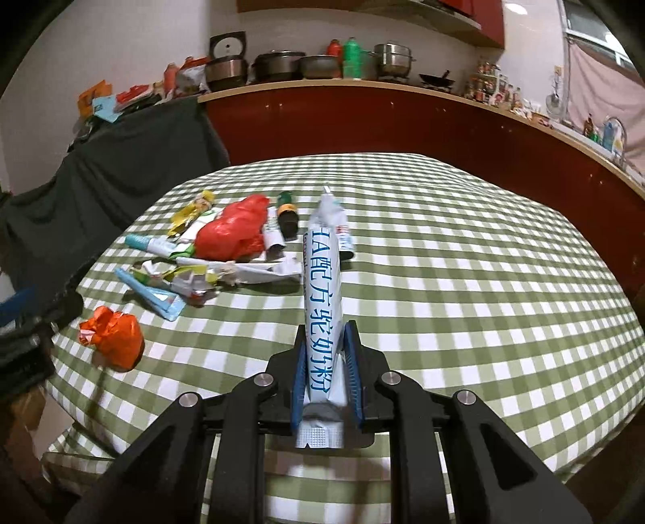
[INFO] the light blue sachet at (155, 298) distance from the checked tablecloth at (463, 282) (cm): 26.7
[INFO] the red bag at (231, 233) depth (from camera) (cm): 19.8
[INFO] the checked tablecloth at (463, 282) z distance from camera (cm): 19.7
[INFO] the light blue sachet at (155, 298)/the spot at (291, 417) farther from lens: light blue sachet at (155, 298)
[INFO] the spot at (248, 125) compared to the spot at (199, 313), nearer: spot at (199, 313)
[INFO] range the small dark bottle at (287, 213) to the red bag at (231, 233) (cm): 6.8
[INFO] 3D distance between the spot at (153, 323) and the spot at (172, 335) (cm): 2.7
